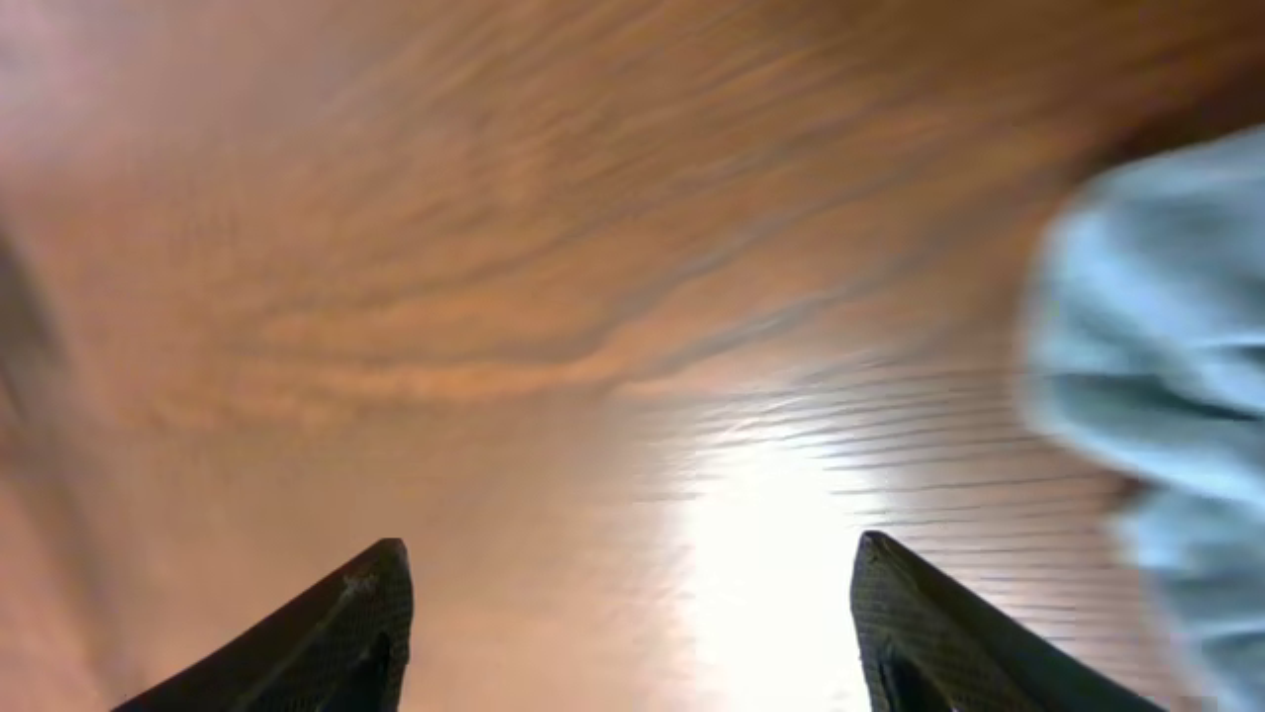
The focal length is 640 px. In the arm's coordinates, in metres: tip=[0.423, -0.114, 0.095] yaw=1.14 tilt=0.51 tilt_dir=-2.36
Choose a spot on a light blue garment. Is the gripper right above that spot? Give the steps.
Light blue garment: pixel (1149, 307)
Spot straight below the gripper: (798, 393)
Gap right in the picture ~ 0.072 m
Gap up in the picture ~ 0.034 m
Picture right, in the arm's axes = (cos(yaw), sin(yaw)) = (cos(1.14), sin(1.14)) = (0.418, 0.909)
Picture up, in the arm's axes = (-sin(yaw), cos(yaw)) = (-0.909, 0.418)
Move = gap right * picture right + gap up * picture up = 0.072 * (0.418, 0.909) + 0.034 * (-0.909, 0.418) = (-0.001, 0.080) m
Target = tip + move = (0.423, -0.114) + (-0.001, 0.080) = (0.422, -0.034) m
Length of the move = sqrt((-0.001)**2 + 0.080**2) = 0.080 m
Lined up (within 0.02 m)? 0.080 >= 0.02, so no
